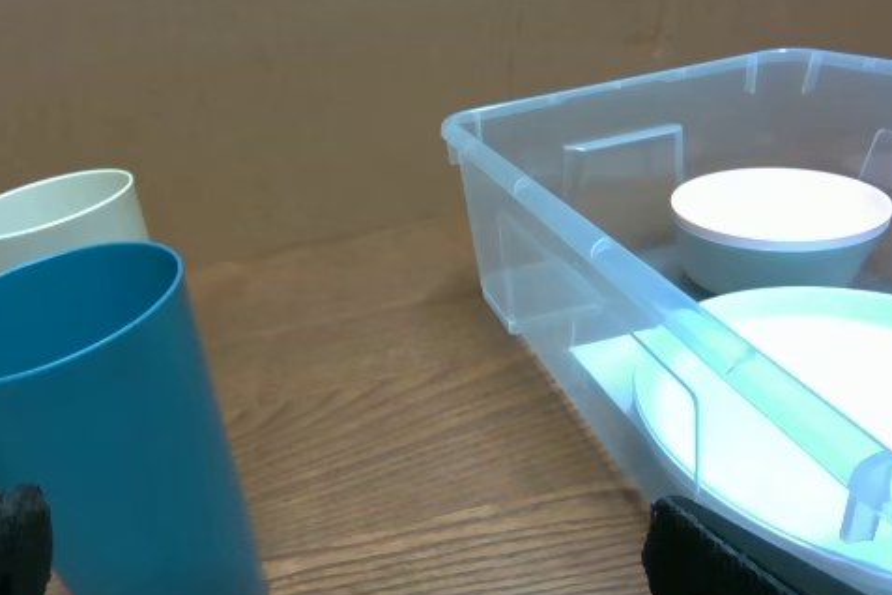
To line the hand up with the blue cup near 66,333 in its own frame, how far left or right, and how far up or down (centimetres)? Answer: Left by 11.5 cm and down by 4.5 cm
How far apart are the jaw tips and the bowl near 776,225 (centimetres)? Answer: About 39.2 cm
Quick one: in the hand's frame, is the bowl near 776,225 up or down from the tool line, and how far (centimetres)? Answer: Down by 5.0 cm
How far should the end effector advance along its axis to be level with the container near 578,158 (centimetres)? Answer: About 38.2 cm
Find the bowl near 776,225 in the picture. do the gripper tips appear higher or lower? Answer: Lower
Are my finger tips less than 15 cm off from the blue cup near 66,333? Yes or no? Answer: No
